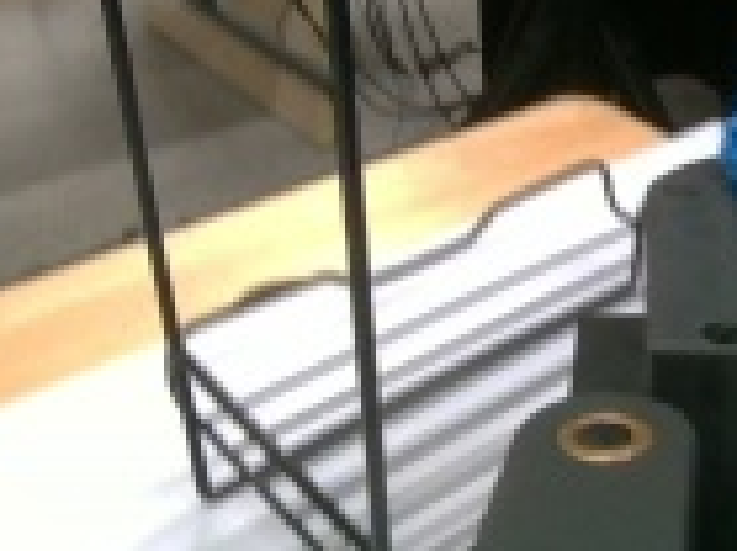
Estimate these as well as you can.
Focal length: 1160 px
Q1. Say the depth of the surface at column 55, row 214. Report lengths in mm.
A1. The surface at column 55, row 214 sits about 1699 millimeters away.

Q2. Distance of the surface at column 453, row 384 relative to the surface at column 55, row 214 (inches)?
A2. Somewhere around 53 inches.

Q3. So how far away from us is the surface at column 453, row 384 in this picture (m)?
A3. Looks like 0.44 meters.

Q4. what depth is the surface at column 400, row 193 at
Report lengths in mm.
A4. It's 584 millimeters away.

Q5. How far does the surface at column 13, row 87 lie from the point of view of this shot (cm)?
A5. Roughly 202 centimeters from the viewpoint.

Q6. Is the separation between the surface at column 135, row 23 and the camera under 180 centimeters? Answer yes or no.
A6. no

